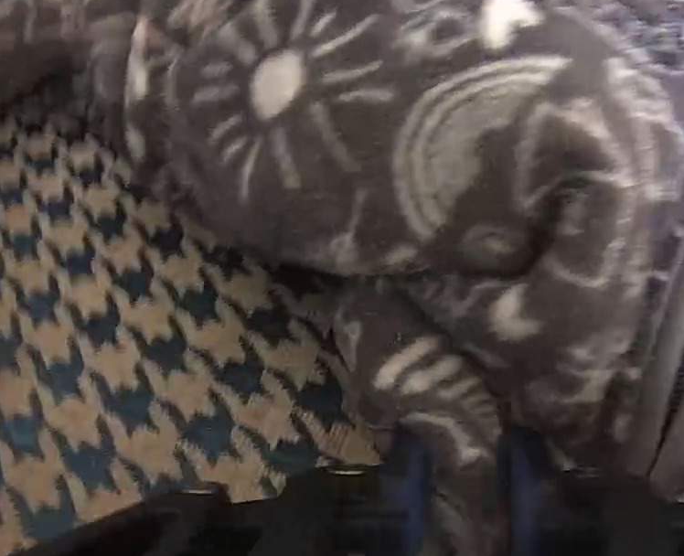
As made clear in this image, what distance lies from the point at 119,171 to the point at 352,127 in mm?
156

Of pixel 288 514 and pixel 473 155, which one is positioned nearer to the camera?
pixel 288 514

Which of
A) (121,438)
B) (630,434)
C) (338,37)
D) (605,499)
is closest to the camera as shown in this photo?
(605,499)

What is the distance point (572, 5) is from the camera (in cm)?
12.0

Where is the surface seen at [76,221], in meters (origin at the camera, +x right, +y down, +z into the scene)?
(-0.099, -0.020, 0.238)

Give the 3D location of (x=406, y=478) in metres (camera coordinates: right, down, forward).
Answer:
(0.009, 0.030, 0.100)

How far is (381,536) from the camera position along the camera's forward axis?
0.089m

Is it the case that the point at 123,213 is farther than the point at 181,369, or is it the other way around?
the point at 123,213

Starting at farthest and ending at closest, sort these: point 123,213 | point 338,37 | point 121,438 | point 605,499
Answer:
1. point 123,213
2. point 121,438
3. point 338,37
4. point 605,499

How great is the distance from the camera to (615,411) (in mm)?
114

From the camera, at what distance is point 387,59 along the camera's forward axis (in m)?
0.134

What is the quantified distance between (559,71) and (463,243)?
0.037 metres

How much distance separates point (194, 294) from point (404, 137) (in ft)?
0.360

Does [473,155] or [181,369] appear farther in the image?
[181,369]

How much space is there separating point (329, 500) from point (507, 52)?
85 millimetres

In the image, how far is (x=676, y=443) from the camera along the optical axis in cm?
11.0

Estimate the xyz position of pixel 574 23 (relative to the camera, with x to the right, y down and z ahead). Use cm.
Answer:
(4.3, -4.9, 11.8)

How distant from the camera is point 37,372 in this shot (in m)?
0.187

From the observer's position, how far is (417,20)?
0.132 m

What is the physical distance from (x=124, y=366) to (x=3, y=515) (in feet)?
0.192

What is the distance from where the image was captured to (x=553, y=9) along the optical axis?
0.121 meters

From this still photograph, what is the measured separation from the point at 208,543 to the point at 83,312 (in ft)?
0.474

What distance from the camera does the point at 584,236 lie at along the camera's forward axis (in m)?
0.112
